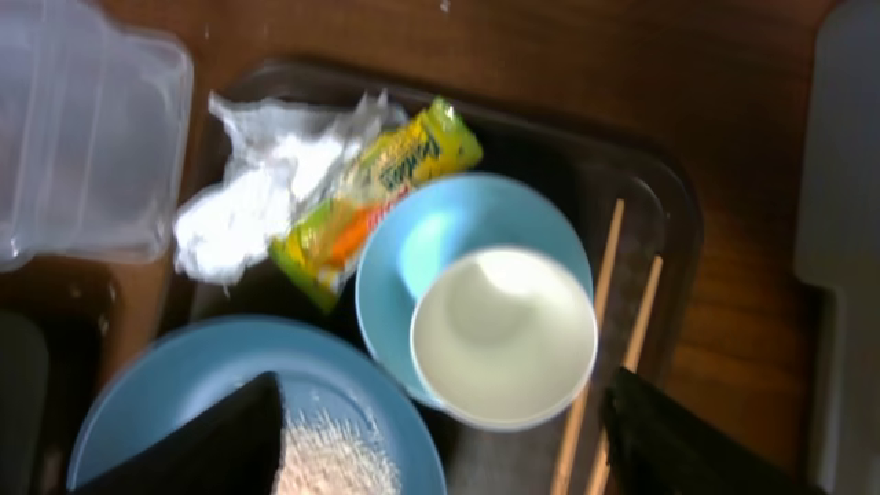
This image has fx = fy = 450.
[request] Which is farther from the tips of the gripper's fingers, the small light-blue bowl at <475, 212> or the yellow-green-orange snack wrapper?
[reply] the yellow-green-orange snack wrapper
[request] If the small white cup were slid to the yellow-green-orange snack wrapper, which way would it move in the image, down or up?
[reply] up
